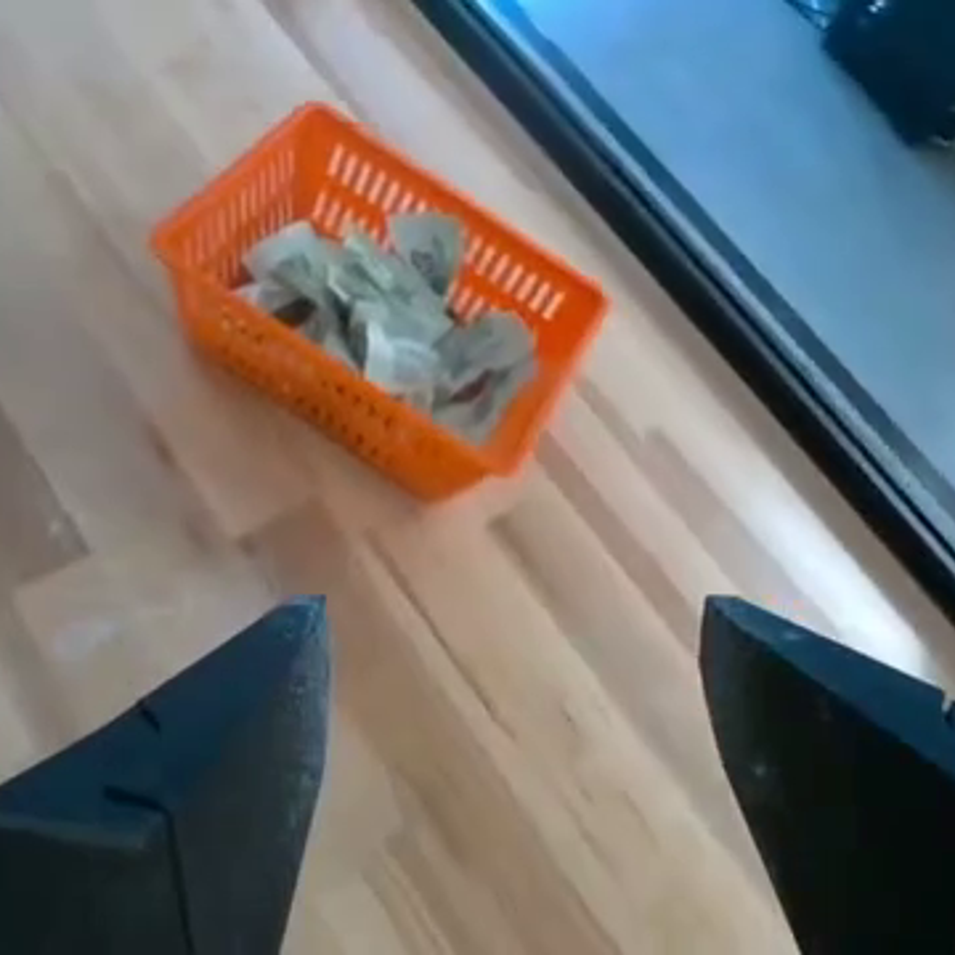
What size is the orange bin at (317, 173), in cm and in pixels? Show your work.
Physical span ≈ 15.0 cm
Opposite edges: (206, 190), (549, 417)
Span in pixels = sqrt((549 - 206)^2 + (417 - 190)^2) = 411 px
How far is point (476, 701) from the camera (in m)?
0.316
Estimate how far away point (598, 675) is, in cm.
33.8
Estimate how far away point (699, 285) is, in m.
0.451
